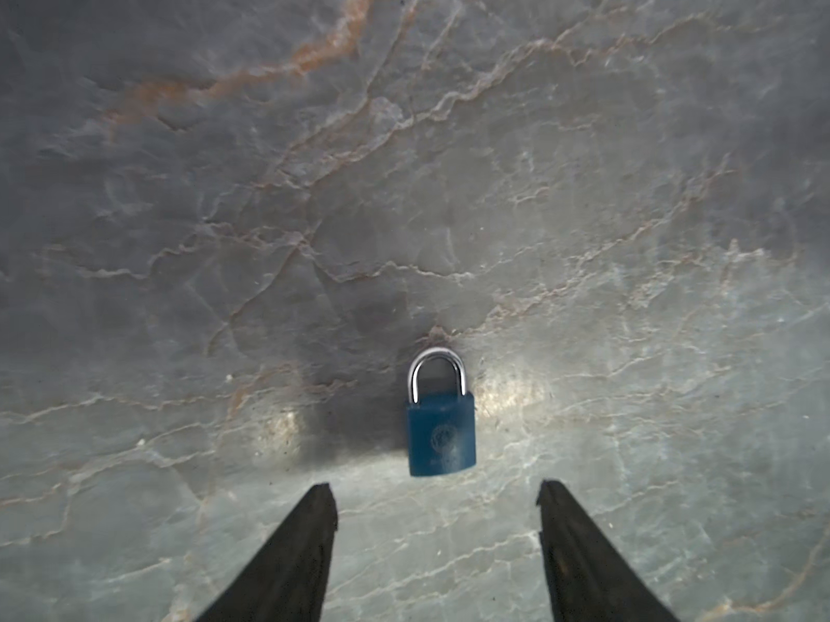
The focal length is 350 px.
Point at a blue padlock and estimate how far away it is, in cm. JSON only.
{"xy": [442, 413], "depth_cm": 12.0}
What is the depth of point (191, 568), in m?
0.123
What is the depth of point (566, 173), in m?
0.125
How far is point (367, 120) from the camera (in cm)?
11.1
